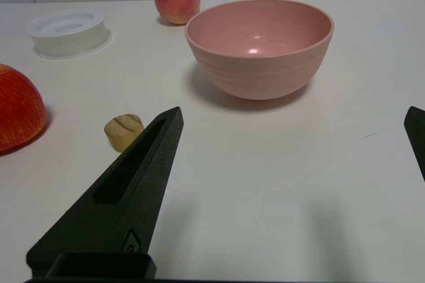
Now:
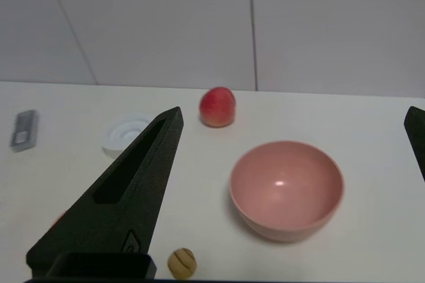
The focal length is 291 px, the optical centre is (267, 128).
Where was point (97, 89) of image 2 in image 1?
[34, 5]
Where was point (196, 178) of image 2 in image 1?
[152, 65]
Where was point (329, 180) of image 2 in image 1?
[315, 35]
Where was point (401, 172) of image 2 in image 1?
[398, 47]
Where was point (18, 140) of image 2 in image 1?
out of view
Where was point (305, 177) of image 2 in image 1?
[286, 45]
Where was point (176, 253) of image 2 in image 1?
[119, 118]
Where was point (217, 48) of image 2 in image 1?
out of view
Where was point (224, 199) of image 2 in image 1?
[186, 79]
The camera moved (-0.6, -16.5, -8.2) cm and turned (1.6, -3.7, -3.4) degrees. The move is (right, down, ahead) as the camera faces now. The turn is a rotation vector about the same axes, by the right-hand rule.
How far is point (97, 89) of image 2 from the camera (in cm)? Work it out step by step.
Same point in image 1: (34, 5)
Lens distortion: small
With the camera's turn undone = (34, 5) rotated by (-1.6, 3.7, 3.4) degrees = (73, 8)
Shift in y = 8 - 89 = -81 px
Pixels from centre = 8 - 128 = -120 px
Depth = (focal length · move down - pixels from centre · move ahead) / shift = (291 · (-16.5) - (-120) · (-8.2)) / (-81) = (-4801.5 - 984) / (-81) = -5785.5 / (-81) = 71.4 cm
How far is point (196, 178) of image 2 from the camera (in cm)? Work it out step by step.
Same point in image 1: (152, 65)
Lens distortion: small
With the camera's turn undone = (152, 65) rotated by (-1.6, 3.7, 3.4) degrees = (177, 69)
Shift in y = 69 - 178 = -109 px
Pixels from centre = 69 - 128 = -59 px
Depth = (focal length · move down - pixels from centre · move ahead) / shift = (291 · (-16.5) - (-59) · (-8.2)) / (-109) = (-4801.5 - 483.8) / (-109) = -5285.3 / (-109) = 48.5 cm
